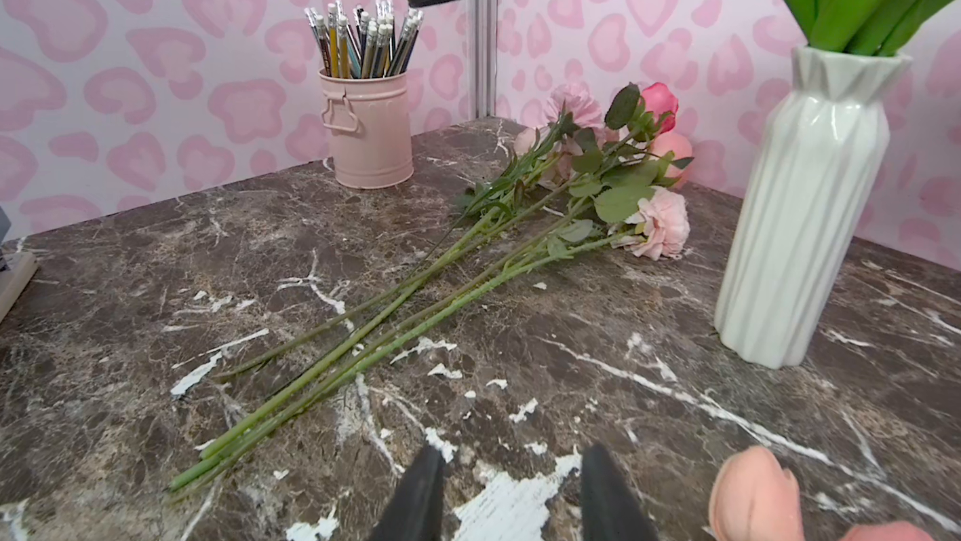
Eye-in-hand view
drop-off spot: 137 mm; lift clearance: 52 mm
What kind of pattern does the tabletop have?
Dark marbling with white veins
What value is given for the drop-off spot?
The drop-off spot is given as 137 mm.
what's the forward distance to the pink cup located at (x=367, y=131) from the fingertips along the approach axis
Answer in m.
0.408
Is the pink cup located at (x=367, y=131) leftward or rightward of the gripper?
left
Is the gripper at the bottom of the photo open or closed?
The gripper is open.
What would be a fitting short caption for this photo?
Gripper facing flowers on a tabletop
